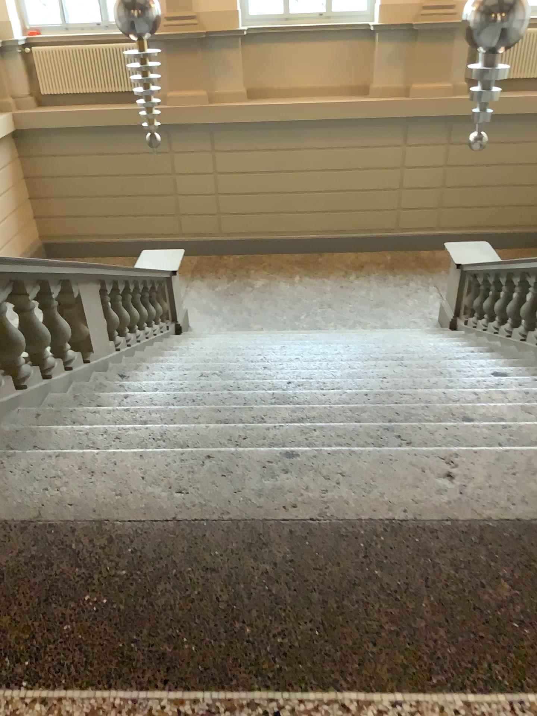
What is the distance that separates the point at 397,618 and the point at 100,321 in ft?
10.1

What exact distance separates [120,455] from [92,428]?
47cm

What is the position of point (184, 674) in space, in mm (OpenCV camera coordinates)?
(-203, 795, 1460)

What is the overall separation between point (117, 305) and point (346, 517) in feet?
11.4

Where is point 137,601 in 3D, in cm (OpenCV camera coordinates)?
(-36, 69, 164)

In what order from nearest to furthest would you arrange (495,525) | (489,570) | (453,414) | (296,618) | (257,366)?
(296,618), (489,570), (495,525), (453,414), (257,366)

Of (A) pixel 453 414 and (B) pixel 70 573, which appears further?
(A) pixel 453 414

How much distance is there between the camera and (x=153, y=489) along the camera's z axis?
79.4 inches

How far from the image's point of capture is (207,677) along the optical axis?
1.45 metres

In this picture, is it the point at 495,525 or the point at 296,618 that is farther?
the point at 495,525

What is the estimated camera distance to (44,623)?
5.21 ft

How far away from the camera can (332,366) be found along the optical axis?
410 cm

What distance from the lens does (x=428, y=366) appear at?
4.00m

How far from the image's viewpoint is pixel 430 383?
11.4ft

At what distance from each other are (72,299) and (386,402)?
2.11 metres

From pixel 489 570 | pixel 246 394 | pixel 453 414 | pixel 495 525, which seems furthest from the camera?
pixel 246 394

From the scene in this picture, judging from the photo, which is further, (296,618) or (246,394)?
(246,394)

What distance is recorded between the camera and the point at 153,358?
14.3 ft

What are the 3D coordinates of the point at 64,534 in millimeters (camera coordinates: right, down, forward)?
(-629, 570, 1845)

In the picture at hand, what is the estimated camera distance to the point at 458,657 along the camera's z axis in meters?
1.47

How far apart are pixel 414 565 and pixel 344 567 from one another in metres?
0.20

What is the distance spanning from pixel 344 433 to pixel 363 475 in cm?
46

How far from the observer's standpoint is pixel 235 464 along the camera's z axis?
2221 millimetres
